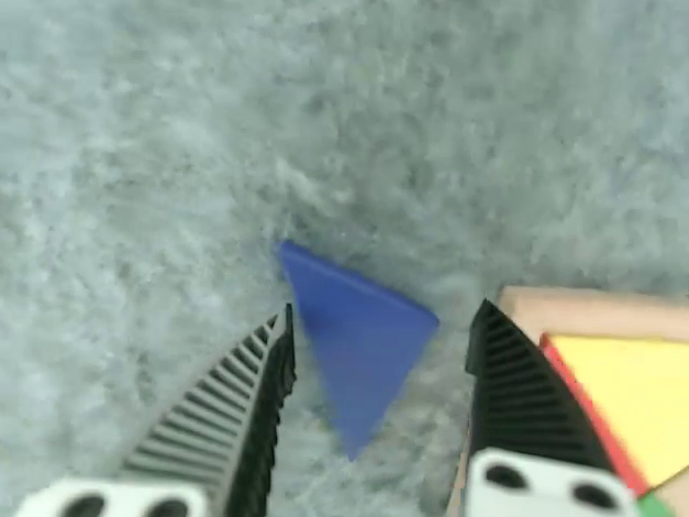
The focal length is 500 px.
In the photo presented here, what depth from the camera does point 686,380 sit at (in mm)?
140

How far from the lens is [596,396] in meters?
0.14

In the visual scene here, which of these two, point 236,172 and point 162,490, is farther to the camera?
point 236,172

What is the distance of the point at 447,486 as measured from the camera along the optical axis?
0.508 feet

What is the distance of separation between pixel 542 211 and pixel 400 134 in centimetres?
4.3

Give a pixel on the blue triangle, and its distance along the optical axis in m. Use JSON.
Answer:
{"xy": [360, 339], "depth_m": 0.130}

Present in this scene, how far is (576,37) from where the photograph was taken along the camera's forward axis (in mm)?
116

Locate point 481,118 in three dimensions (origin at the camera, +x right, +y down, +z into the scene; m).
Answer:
(0.033, -0.034, 0.120)

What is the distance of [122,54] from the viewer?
10.8 centimetres

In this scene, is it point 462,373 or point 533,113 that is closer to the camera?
point 533,113

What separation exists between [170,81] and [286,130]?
0.03 metres

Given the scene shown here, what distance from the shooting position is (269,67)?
11.2cm

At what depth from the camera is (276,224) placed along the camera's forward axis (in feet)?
0.41

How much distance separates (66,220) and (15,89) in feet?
0.10

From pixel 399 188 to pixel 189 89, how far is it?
54 mm

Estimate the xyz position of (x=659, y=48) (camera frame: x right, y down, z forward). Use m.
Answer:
(0.075, -0.050, 0.119)

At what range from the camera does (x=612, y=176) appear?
12.8cm
